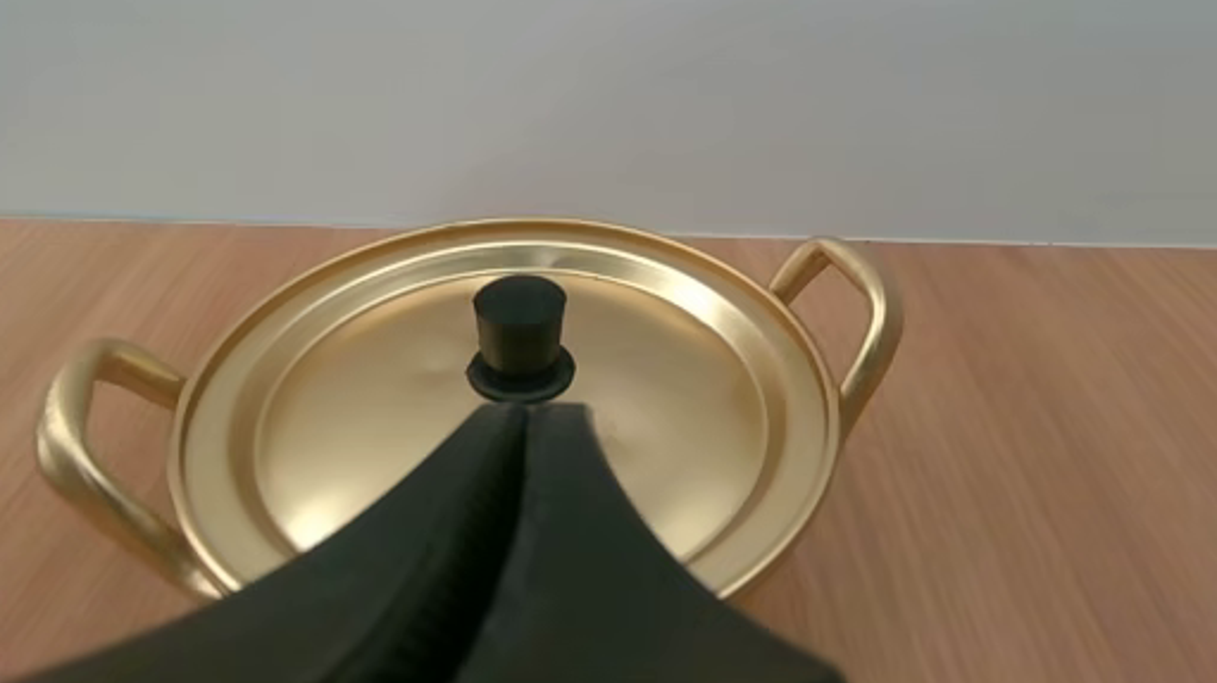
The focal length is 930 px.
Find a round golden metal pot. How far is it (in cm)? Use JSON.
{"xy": [796, 481], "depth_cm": 21.5}
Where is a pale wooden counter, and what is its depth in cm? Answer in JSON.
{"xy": [1141, 450], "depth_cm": 32.9}
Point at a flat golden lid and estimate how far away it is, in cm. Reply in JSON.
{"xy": [677, 379], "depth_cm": 25.6}
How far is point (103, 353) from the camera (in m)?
0.225
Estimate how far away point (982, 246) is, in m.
0.452
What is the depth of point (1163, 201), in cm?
44.4
